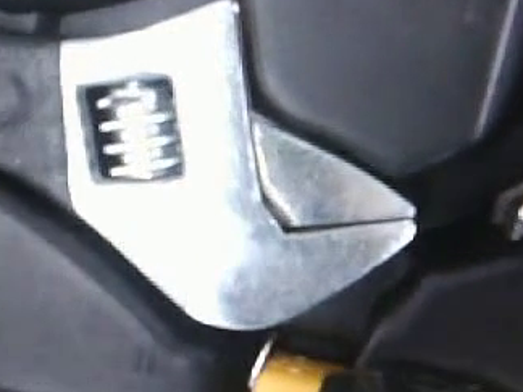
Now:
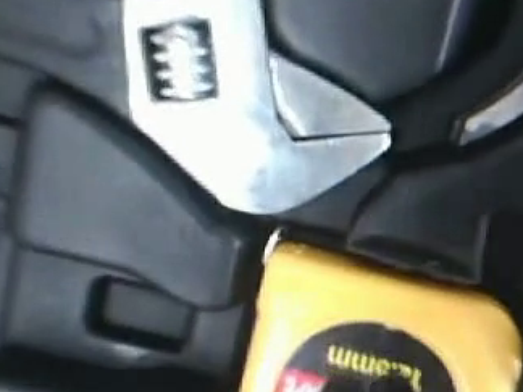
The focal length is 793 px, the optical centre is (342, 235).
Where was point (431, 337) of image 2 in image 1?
out of view
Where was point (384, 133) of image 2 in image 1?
[406, 220]
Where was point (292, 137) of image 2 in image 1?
[284, 228]
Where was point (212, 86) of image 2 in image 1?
[176, 161]
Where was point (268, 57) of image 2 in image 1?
[251, 123]
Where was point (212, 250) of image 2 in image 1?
[176, 378]
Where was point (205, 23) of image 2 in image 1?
[167, 81]
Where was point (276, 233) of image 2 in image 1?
[267, 346]
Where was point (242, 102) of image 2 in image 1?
[217, 182]
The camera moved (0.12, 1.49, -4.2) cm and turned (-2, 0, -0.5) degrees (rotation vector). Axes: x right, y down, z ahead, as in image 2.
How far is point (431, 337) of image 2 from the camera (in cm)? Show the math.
Same point in image 1: out of view, so can't triangulate
Estimated depth: about 16.7 cm
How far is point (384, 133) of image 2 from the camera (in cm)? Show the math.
Same point in image 1: (406, 220)
Lens distortion: small
With the camera's turn undone = (406, 220) rotated by (2, 0, 0.5) degrees = (406, 193)
Disparity in y = 193 - 133 = 60 px
Pixels from centre = 193 - 235 = -42 px
Depth = (focal length * move down - pixels from centre * move ahead) / disparity = (793 * 1.49 - (-42) * (-4.2)) / 60 = (1181.57 - 176.4) / 60 = 1005.17 / 60 = 16.8 cm
